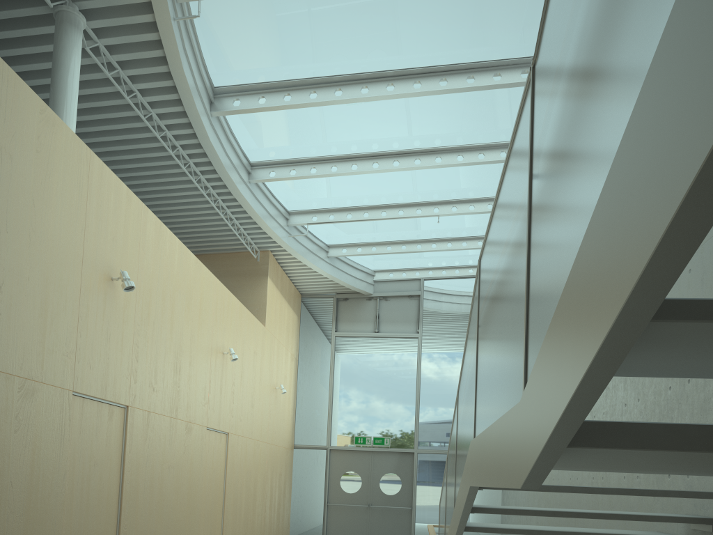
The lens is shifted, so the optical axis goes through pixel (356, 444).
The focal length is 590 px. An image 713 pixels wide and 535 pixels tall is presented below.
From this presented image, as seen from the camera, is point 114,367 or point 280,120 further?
point 280,120

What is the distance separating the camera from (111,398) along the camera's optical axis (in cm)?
549

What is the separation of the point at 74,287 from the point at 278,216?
228 inches

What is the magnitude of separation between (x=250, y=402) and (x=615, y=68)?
30.4ft

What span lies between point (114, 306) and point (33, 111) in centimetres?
166

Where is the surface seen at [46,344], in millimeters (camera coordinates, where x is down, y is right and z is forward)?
(-766, -2367, 4525)

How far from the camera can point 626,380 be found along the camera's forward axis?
17.6ft

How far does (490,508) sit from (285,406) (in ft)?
30.1

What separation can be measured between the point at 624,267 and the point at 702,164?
8.9 inches

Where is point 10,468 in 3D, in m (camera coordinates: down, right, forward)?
(0.17, -2.44, 4.17)

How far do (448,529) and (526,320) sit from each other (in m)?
4.05

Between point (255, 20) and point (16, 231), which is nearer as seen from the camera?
point (16, 231)

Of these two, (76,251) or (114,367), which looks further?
(114,367)

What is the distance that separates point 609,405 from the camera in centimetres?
580

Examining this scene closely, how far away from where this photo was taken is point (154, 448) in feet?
21.1

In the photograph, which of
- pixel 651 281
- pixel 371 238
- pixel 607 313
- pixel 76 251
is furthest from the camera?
pixel 371 238

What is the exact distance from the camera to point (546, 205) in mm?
1471

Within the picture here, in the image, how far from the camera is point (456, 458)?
469 cm

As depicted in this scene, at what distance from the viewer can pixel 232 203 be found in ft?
29.0

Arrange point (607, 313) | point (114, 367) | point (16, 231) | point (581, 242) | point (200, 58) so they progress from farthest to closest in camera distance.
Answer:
point (200, 58), point (114, 367), point (16, 231), point (581, 242), point (607, 313)

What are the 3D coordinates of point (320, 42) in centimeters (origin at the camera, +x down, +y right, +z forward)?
(-421, -38, 619)

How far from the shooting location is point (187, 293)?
23.5ft

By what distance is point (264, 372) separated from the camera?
10.8 meters
